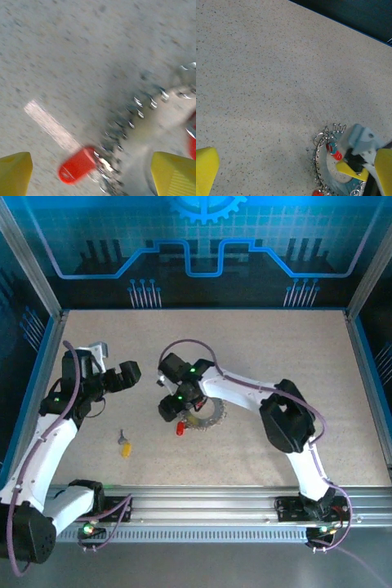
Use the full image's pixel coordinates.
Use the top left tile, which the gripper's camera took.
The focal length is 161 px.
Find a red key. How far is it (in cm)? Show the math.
Location: (76, 165)
Edge pixels: (71, 156), (86, 175)
Apparent span = sqrt((86 - 71)^2 + (175 - 156)^2) = 24 px
True span: about 2.3 cm
Depth = focal length * true span / apparent span = 161 * 2.3 / 24 = 15.4 cm
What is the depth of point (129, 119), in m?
0.138
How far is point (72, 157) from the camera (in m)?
0.153
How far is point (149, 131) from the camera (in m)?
0.137
